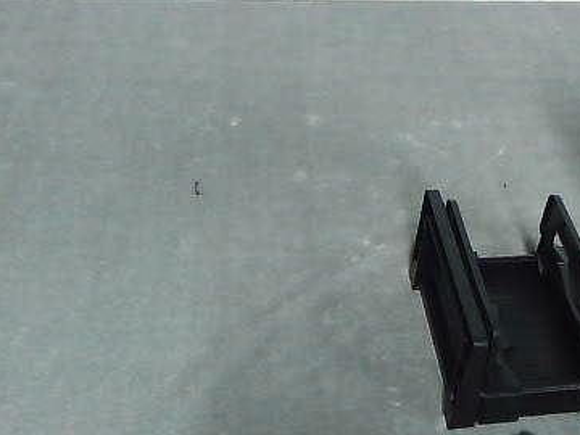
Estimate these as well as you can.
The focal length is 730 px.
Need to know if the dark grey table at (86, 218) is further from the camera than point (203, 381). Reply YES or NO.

YES

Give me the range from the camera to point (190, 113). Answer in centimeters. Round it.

roughly 62 centimeters

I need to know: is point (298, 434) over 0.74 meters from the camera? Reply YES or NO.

NO

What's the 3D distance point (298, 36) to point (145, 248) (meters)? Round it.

roughly 0.30 meters

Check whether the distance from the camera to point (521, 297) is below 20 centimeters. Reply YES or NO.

NO

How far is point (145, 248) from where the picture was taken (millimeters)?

roughly 505 millimeters

